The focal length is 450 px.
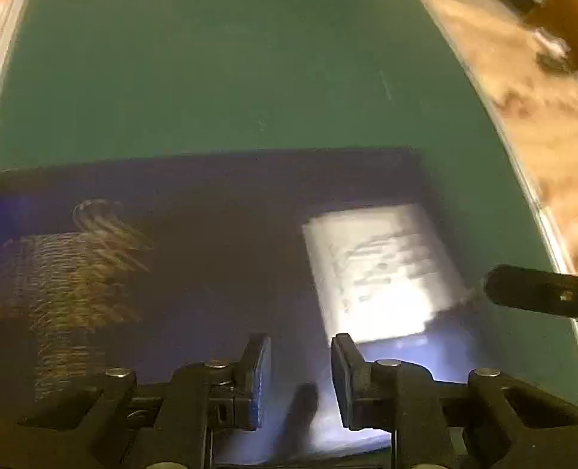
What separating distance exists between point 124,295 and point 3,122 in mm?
165

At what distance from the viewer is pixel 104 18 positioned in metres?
0.361

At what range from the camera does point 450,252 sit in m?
0.383

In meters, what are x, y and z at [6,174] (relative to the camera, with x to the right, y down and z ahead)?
(-0.195, -0.042, 0.264)

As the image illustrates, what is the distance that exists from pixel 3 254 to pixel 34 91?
13.9 centimetres

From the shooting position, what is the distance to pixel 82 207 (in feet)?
0.911

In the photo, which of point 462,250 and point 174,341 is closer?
point 174,341

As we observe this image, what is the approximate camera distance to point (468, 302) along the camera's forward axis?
0.363m

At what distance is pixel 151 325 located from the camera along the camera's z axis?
262 millimetres

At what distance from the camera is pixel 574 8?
124.6cm

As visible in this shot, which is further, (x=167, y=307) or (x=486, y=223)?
(x=486, y=223)

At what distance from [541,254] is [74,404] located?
0.478 meters

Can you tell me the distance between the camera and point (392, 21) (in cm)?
54.1

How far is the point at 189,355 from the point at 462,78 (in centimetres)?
48.7

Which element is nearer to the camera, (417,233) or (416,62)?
(417,233)

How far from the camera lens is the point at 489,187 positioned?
0.449m

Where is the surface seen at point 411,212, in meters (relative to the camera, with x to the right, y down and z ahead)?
(0.107, -0.019, 0.385)

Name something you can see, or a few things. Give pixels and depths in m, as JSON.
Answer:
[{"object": "green mat", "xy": [197, 60], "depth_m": 0.376}, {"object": "dark blue box", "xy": [197, 270], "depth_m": 0.290}]
